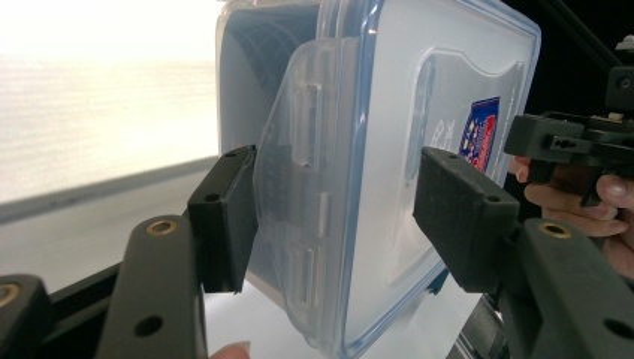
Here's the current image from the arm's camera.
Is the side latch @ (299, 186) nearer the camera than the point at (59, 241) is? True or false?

True.

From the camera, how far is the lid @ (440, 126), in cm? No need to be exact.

Roughly 16 cm.

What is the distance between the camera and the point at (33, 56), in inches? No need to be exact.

The camera is 13 in from the point at (33, 56).

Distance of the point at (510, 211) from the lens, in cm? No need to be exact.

Estimated at 8 cm.

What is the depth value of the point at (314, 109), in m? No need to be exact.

I'd say 0.10 m.

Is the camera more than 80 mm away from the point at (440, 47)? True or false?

True.

